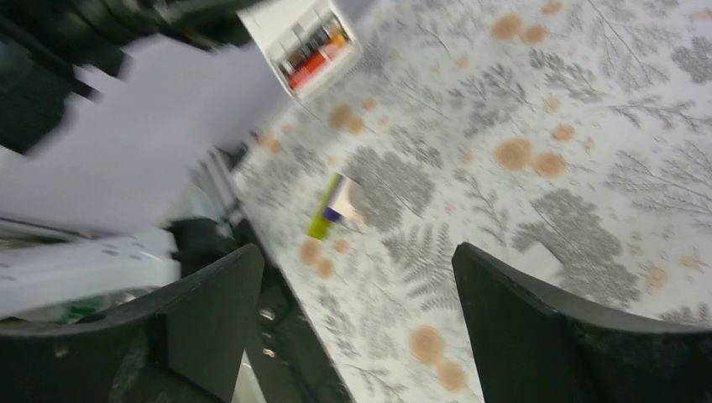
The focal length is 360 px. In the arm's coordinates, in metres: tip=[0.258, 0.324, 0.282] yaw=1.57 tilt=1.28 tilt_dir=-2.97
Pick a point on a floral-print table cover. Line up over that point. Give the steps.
Floral-print table cover: pixel (512, 122)
Spot straight below the gripper: (498, 304)
Gap right in the picture ≈ 0.044 m
Gap up in the picture ≈ 0.208 m
Picture right, in the arm's axes = (cos(yaw), sin(yaw)) = (cos(1.57), sin(1.57)) = (0.001, 1.000)
Picture up, in the arm's axes = (-sin(yaw), cos(yaw)) = (-1.000, 0.001)
Move = gap right * picture right + gap up * picture up = 0.044 * (0.001, 1.000) + 0.208 * (-1.000, 0.001) = (-0.208, 0.044) m
New position = tip + move = (0.258, 0.324) + (-0.208, 0.044) = (0.050, 0.368) m
Distance to move = sqrt((-0.208)^2 + 0.044^2) = 0.213 m
Already lined up (within 0.02 m)? 0.213 >= 0.02, so no
